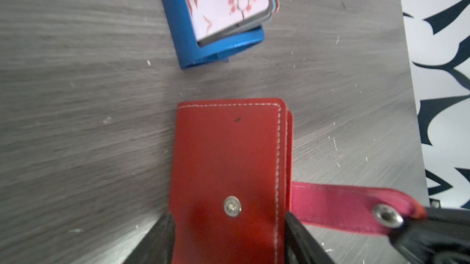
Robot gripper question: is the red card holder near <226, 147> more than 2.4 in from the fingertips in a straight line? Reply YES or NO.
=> NO
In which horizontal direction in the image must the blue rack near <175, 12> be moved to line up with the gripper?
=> right
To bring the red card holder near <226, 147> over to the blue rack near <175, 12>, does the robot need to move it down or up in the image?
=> up
